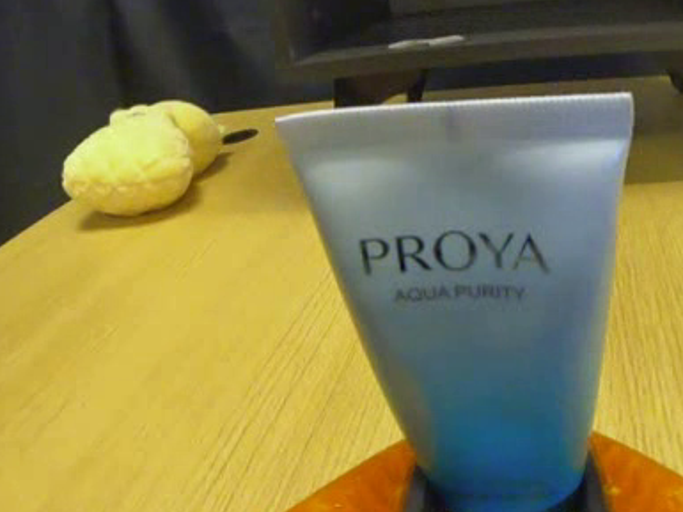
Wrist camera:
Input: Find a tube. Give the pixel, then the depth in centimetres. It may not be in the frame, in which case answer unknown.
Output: (x=476, y=293), 8cm
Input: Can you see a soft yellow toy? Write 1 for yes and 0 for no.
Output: 1
